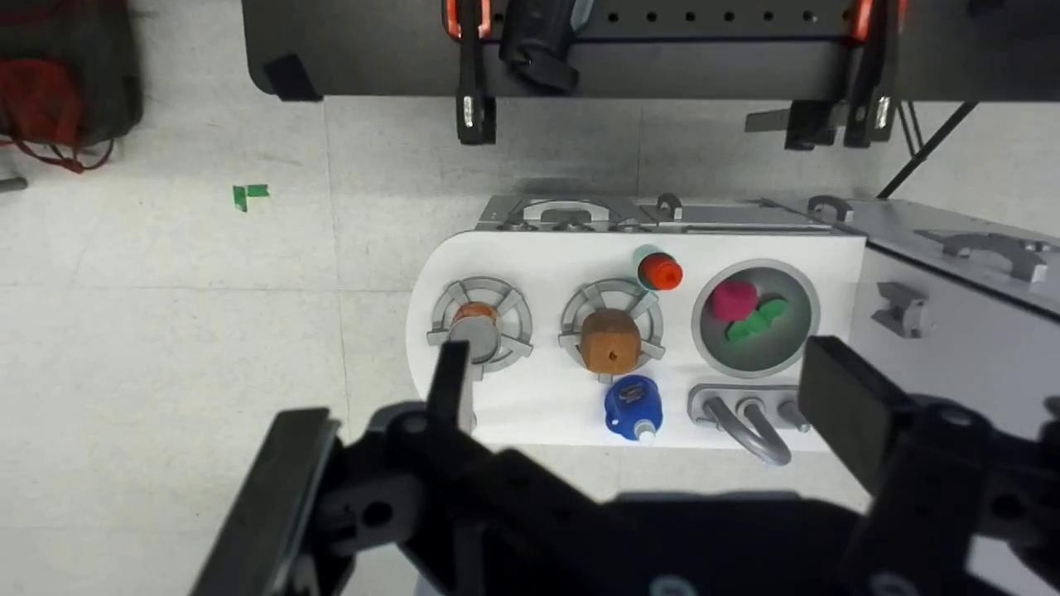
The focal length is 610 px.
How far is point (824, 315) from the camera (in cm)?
78.1
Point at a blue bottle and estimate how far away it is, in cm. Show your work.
Position in the image: (633, 405)
Endpoints: (605, 408), (662, 405)
Size in pixels = √((662 − 605)² + (408 − 405)²) = 57 px
Actual size ≈ 7.4 cm
Distance from the camera = focal length × actual size / size in pixels = 610 × 7.4 / 57 = 79.2 cm
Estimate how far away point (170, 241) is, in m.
1.259
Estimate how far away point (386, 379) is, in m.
1.341
